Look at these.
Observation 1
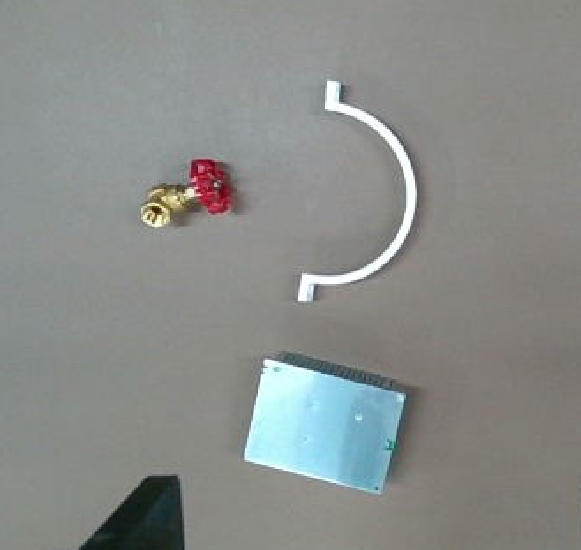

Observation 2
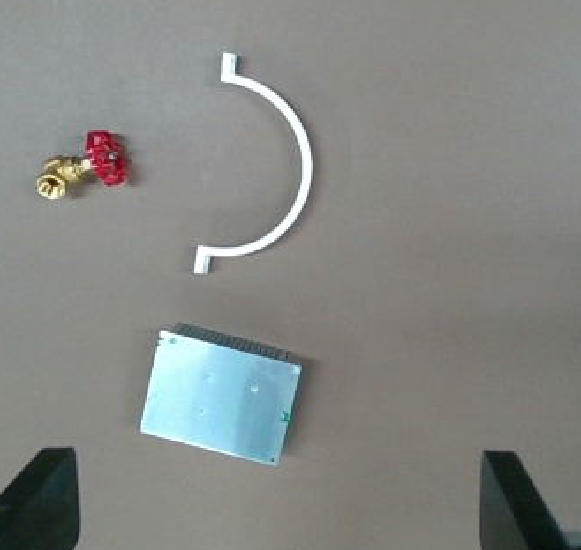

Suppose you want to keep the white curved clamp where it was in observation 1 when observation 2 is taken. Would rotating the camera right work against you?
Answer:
Yes
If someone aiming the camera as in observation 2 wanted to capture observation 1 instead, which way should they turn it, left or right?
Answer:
Left
